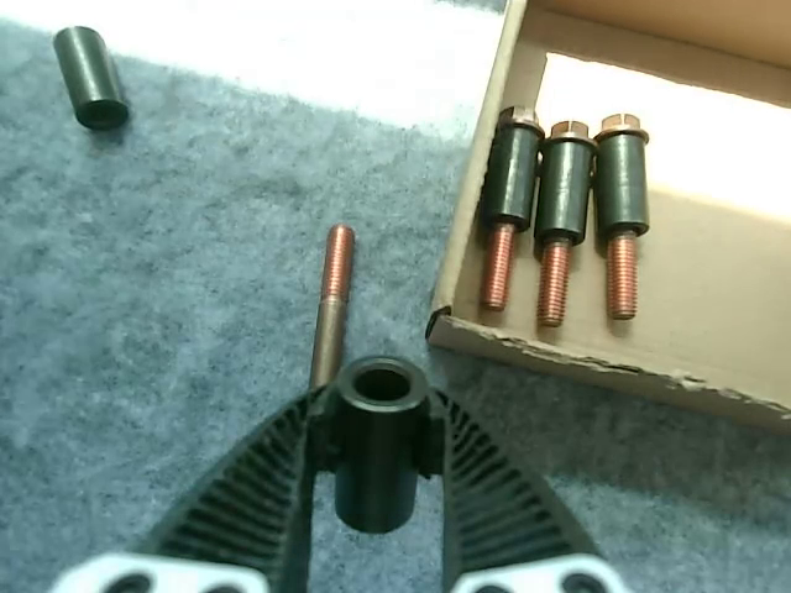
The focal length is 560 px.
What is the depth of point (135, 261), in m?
0.20
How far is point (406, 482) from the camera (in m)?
0.12
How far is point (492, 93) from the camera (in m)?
0.17
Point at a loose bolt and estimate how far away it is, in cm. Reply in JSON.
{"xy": [330, 305], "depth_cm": 19.1}
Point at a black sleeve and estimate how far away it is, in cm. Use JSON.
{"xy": [373, 442], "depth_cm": 11.2}
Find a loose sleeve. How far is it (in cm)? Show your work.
Position in the image: (90, 77)
Opposite edges: (74, 28), (108, 128)
Span in the image = √((108 − 74)² + (128 − 28)²) = 106 px
True span ≈ 3.7 cm
Distance from the camera = focal length × true span / span in the image = 560 × 3.7 / 106 = 19.5 cm
